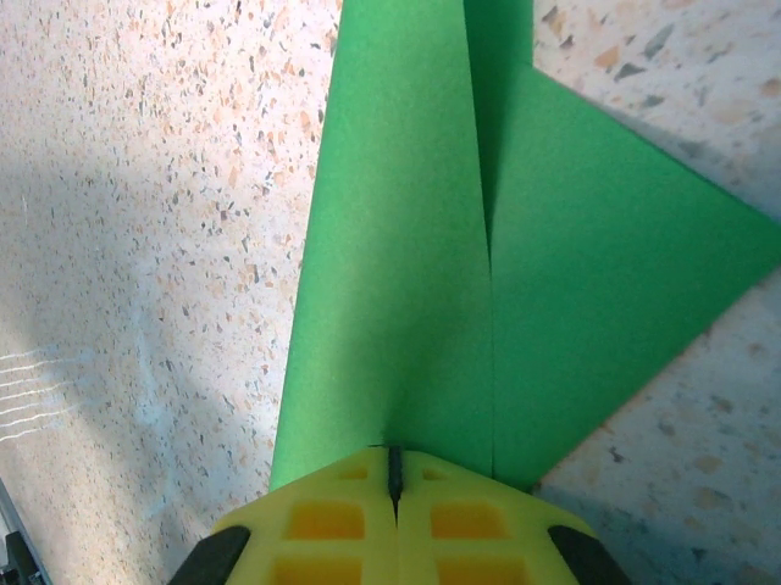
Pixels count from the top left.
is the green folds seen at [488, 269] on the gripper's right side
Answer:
yes
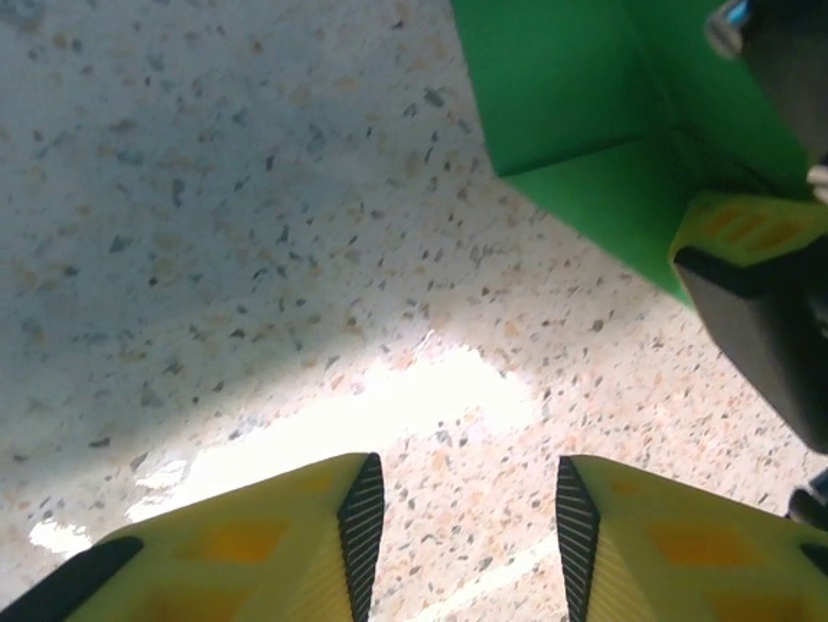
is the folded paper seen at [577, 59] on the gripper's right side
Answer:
yes
